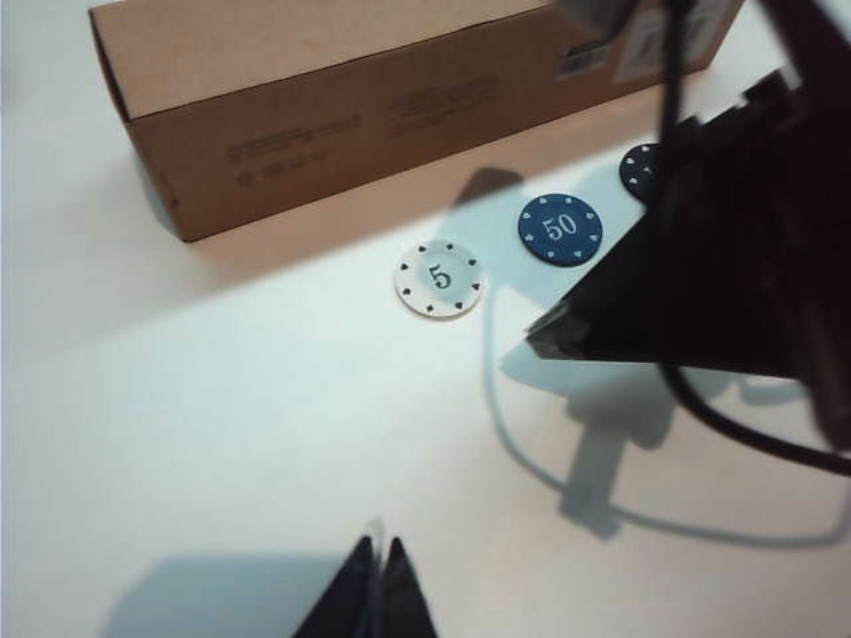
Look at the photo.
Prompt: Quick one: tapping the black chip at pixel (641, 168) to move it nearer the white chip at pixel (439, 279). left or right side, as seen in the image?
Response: right

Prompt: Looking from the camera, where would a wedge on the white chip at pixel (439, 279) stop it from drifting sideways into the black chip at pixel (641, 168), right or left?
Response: right

